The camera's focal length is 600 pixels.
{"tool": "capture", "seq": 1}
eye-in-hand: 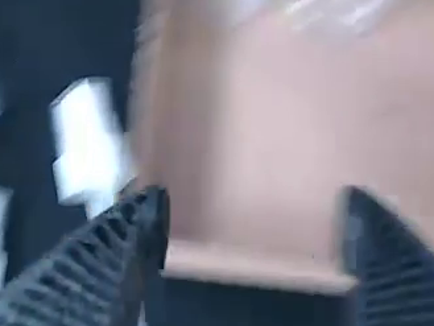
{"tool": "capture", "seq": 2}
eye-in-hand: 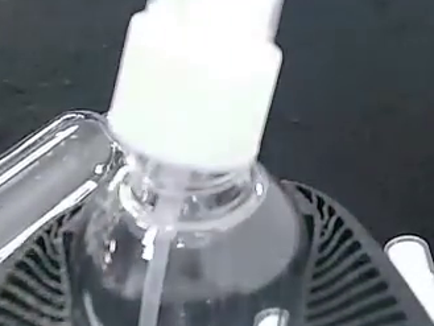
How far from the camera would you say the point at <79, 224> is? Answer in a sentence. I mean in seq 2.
The distance between the lens and the point at <79, 224> is 10.8 centimeters.
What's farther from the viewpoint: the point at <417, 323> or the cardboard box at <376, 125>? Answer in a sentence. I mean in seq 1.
From the camera's viewpoint, the farther of the point at <417, 323> and the cardboard box at <376, 125> is the cardboard box at <376, 125>.
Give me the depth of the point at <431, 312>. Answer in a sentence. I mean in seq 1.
From where the picture was taken, the point at <431, 312> is about 9.5 centimeters away.
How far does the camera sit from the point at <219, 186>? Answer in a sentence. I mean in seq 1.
The camera is separated from the point at <219, 186> by 24.3 centimeters.
